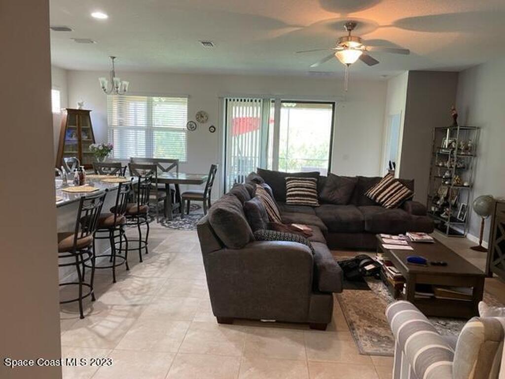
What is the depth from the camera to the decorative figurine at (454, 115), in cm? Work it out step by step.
Opposite edges: (453, 106), (455, 126)
True size across the line of sight ≈ 34.1 cm
Size in pixels = √((455 - 453)² + (126 - 106)²) = 20 px
Focal length ≈ 380 px
Depth = focal length · true size / size in pixels = 380 · 34.1 / 20 = 647.9 cm
